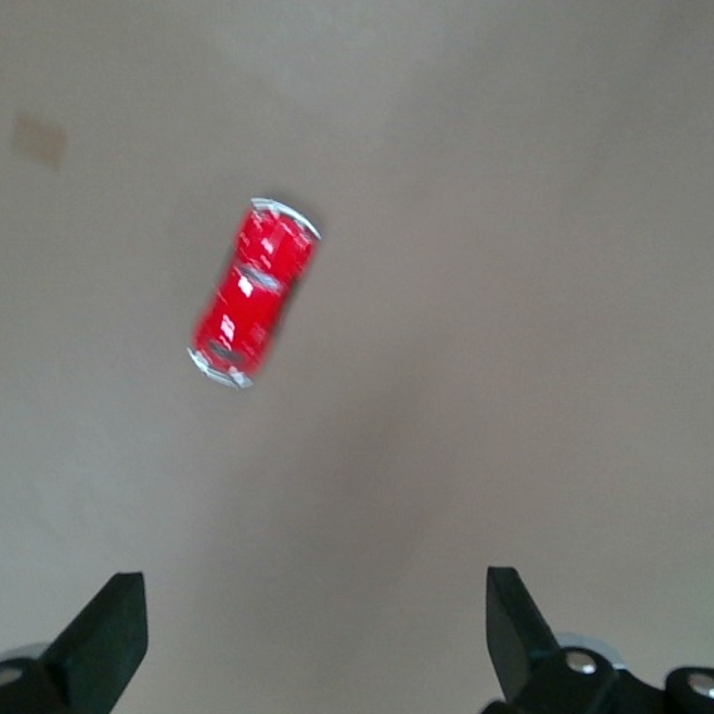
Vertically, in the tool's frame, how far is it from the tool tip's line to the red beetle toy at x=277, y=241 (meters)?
The vertical component of the red beetle toy at x=277, y=241's offset from the gripper axis, in the wrist image, is 0.120 meters up.

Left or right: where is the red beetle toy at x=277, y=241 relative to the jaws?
From the hand's current position, the red beetle toy at x=277, y=241 is to the left.

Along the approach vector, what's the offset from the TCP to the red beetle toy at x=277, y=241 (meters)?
The remaining forward travel before the fingers are even with the red beetle toy at x=277, y=241 is 0.205 meters.

